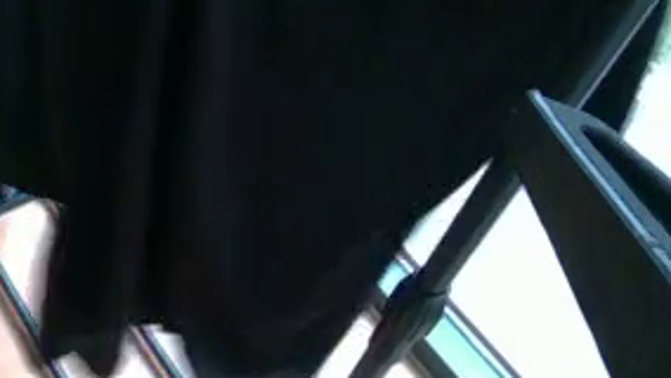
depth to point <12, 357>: 1.18m
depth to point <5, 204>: 1.30m
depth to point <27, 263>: 1.27m
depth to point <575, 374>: 1.34m
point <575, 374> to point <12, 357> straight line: 0.91m
